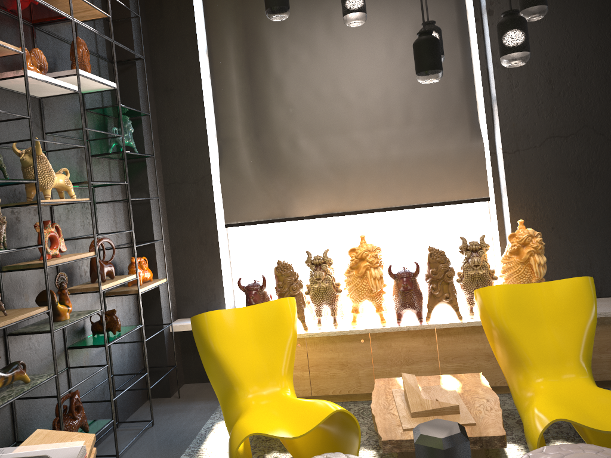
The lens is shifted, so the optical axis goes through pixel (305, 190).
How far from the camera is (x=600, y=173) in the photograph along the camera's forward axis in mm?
3855

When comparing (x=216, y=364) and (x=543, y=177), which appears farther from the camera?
(x=543, y=177)

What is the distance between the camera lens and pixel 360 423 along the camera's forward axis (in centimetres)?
339

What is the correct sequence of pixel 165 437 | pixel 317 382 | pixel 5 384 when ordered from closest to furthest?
pixel 5 384, pixel 165 437, pixel 317 382

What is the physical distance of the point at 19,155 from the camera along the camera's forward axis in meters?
2.89

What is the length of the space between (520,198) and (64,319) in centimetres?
318

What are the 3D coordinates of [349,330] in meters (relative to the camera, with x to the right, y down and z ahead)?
(0.31, 0.98, 3.69)

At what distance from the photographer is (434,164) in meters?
4.23

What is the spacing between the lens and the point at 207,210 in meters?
4.50

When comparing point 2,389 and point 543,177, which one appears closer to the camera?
point 2,389

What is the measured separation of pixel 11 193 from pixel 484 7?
3489mm

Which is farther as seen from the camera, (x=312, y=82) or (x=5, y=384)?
(x=312, y=82)

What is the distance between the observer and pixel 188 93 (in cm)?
452

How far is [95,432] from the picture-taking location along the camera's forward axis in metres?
3.04

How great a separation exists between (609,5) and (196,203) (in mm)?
3532

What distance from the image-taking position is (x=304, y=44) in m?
4.37

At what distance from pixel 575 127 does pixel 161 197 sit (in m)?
3.31

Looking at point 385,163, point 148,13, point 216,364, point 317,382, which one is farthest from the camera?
point 148,13

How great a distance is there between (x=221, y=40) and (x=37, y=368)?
9.33 feet

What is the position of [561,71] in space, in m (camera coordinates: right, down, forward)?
(1.89, -0.88, 3.89)

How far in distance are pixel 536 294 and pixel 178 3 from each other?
3.60m

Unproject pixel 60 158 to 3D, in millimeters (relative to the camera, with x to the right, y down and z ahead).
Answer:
(-1590, -211, 3426)

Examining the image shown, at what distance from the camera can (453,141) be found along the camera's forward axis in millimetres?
4208
